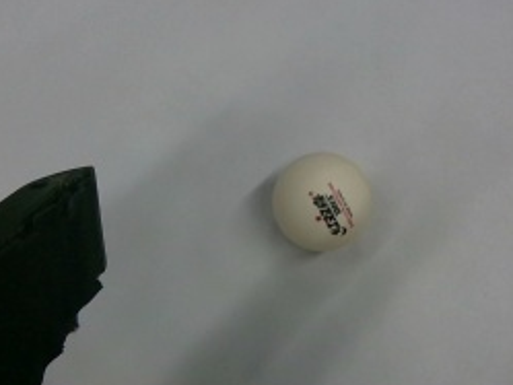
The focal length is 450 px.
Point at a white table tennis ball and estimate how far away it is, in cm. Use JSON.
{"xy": [320, 200], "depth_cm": 16.3}
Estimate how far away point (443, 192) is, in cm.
20.5
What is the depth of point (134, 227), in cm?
19.4
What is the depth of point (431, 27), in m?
0.242
